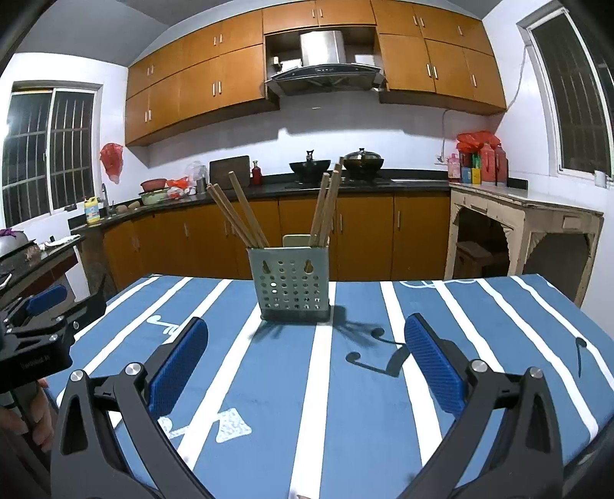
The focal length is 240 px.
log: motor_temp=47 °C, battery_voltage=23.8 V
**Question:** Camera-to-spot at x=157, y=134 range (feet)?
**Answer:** 5.9 ft

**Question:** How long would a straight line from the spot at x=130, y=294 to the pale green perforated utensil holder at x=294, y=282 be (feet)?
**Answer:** 1.6 ft

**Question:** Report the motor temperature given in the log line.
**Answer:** The log line gives a motor temperature of 47 °C.

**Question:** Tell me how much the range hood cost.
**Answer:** I can't tell the range hood's price from the photo.

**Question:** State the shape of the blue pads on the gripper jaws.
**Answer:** The blue pads are roughly rectangular with rounded corners.

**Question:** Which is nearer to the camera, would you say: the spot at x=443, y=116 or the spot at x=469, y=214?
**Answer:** the spot at x=469, y=214

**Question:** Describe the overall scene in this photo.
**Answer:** A kitchen with brown cabinets, a dark countertop and white walls is seen behind a table with a blue and white striped cover. A perforated holder with wooden sticks in it stands on the table, and black gripper jaws with blue pads reach in from the bottom of the view.

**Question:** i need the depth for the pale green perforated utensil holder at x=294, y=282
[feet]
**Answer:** 1.3 ft

